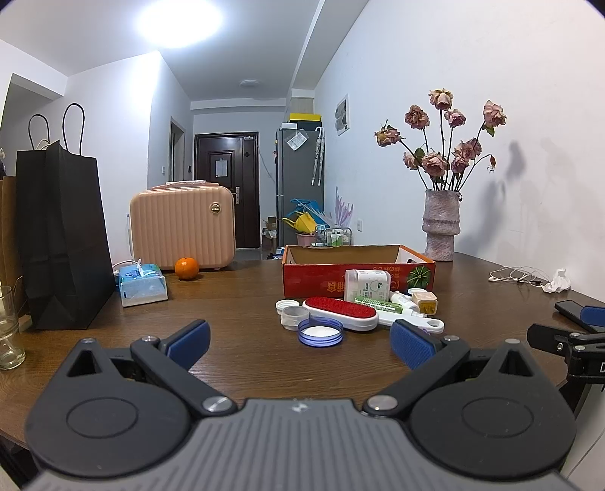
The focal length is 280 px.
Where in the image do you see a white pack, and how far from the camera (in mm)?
[366,285], 512 mm

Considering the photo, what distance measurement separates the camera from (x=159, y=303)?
532 mm

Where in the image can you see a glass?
(10,328)

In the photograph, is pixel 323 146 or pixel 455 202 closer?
pixel 455 202

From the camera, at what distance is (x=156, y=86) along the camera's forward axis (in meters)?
2.50

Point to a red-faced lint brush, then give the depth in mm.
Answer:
(340, 311), 437 mm

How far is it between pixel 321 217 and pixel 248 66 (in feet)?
7.69

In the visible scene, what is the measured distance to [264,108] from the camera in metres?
4.60

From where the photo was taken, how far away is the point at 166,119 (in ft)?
10.06

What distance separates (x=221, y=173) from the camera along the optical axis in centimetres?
484.4

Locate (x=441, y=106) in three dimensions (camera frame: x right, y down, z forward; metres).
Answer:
(0.419, -0.435, 0.692)

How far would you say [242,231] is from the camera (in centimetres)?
511.0

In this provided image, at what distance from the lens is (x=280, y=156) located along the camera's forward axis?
329.0 cm

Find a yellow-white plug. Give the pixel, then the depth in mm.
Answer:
(425, 302), 462 mm

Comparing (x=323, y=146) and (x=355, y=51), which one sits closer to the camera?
(x=355, y=51)

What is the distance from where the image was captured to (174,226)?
0.73m

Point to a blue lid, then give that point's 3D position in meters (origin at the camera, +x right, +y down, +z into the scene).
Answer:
(320, 332), at (0.029, 0.119, 0.403)

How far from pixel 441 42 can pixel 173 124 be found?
3591 mm

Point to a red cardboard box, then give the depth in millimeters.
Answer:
(310,281), 558 millimeters

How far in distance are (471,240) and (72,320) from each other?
1.26m

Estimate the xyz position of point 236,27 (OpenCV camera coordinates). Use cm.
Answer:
(-67.1, -230.5, 217.4)

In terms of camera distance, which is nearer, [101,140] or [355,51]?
[355,51]

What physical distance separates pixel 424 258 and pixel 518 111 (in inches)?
25.52
